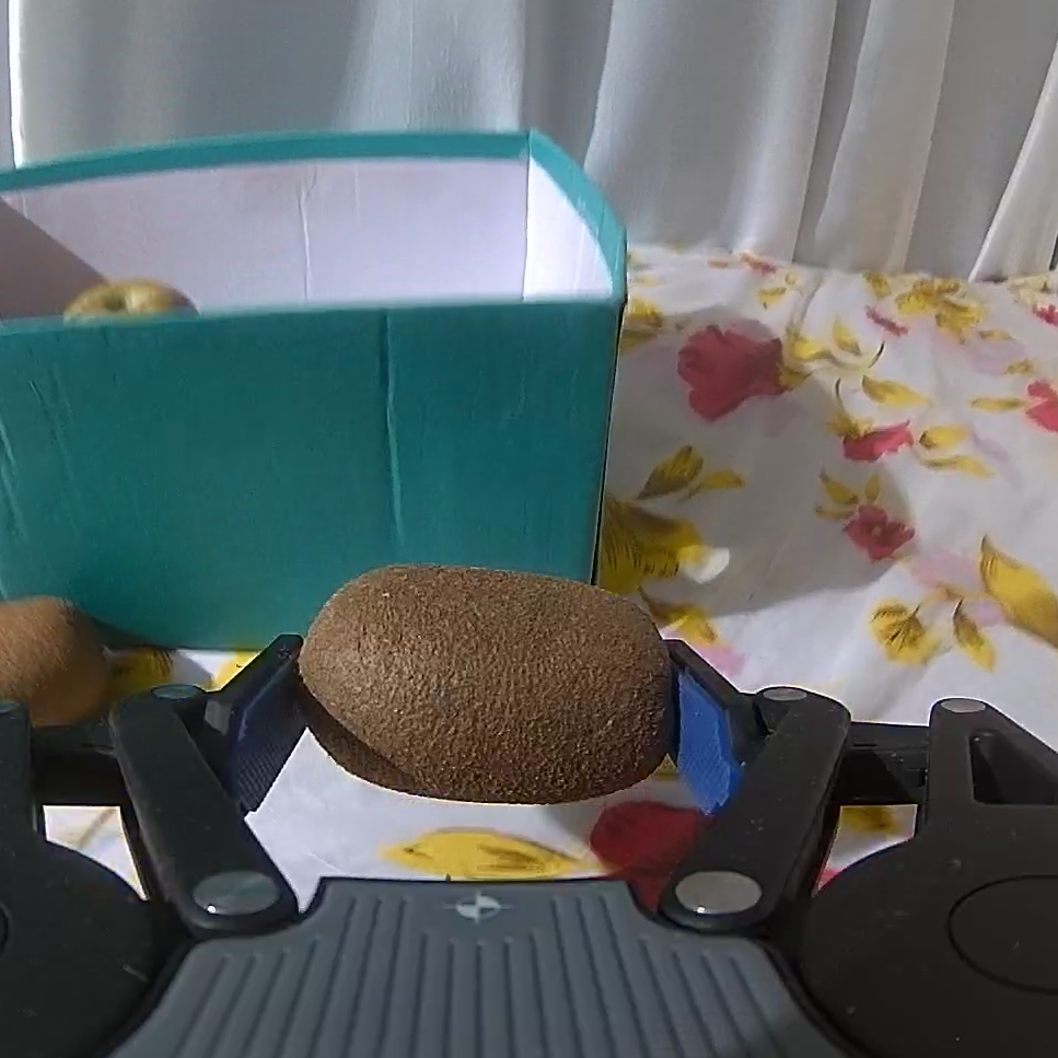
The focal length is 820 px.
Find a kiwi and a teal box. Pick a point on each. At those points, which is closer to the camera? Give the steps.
Kiwi: pixel (451, 681), depth ~ 11.3 cm
Teal box: pixel (384, 380), depth ~ 18.0 cm
Compare the depths: 11.3 < 18.0
Answer: kiwi
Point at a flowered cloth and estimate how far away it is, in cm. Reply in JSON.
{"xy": [894, 493], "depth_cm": 29.4}
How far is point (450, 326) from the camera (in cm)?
17.4
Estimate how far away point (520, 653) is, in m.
0.115
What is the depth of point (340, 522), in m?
0.202
